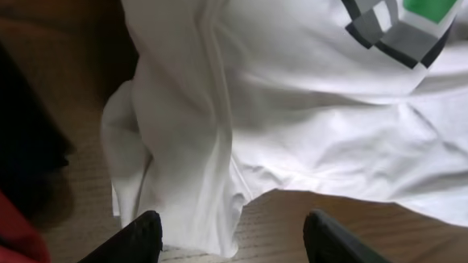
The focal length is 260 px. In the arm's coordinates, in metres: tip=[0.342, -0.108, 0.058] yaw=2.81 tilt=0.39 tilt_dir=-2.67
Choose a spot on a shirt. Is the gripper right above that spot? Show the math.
Shirt: at (192, 171)
Spot straight below the gripper: (204, 171)
Error right in the image ≈ -0.007 m
Error up in the image ≈ 0.001 m
Image right, in the arm's axes = (cos(yaw), sin(yaw)) = (cos(2.81), sin(2.81)) = (-0.946, 0.326)
Image up, in the arm's axes = (-sin(yaw), cos(yaw)) = (-0.326, -0.946)
Move = error right × image right + error up × image up = -0.007 × (-0.946, 0.326) + 0.001 × (-0.326, -0.946) = (0.006, -0.003) m
Target = tip + move = (0.342, -0.108) + (0.006, -0.003) = (0.348, -0.111) m
Distance to move = √(0.006² + (-0.003)²) = 0.007 m
Lined up (within 0.02 m)? 0.007 < 0.02, so yes
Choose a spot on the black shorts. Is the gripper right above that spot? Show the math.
Black shorts: at (6, 106)
Spot straight below the gripper: (204, 171)
Error right in the image ≈ -0.091 m
Error up in the image ≈ 0.038 m
Image right, in the arm's axes = (cos(yaw), sin(yaw)) = (cos(2.81), sin(2.81)) = (-0.946, 0.326)
Image up, in the arm's axes = (-sin(yaw), cos(yaw)) = (-0.326, -0.946)
Move = error right × image right + error up × image up = -0.091 × (-0.946, 0.326) + 0.038 × (-0.326, -0.946) = (0.074, -0.066) m
Target = tip + move = (0.342, -0.108) + (0.074, -0.066) = (0.416, -0.174) m
Distance to move = √(0.074² + (-0.066)²) = 0.099 m
Lined up (within 0.02 m)? 0.099 ≥ 0.02, so no
